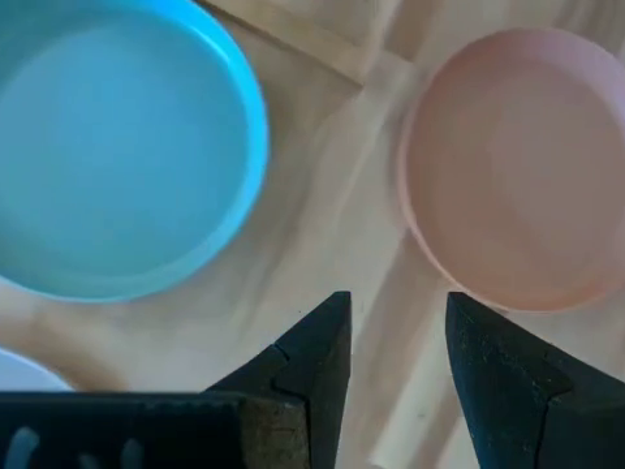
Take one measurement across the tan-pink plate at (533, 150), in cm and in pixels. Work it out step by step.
Actual size ≈ 18.5 cm
Edges: (532, 30), (532, 310)
Size in the image = 310 - 30 = 280 px
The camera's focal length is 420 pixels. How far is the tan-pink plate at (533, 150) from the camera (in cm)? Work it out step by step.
Distance from the camera = focal length * actual size / size in the image = 420 * 18.5 / 280 = 27.8 cm
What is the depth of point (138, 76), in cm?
25.4
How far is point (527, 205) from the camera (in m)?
0.290
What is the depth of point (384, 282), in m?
0.276
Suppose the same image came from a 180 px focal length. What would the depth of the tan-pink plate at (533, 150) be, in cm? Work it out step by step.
Distance from the camera = focal length * actual size / size in the image = 180 * 18.5 / 280 = 11.9 cm
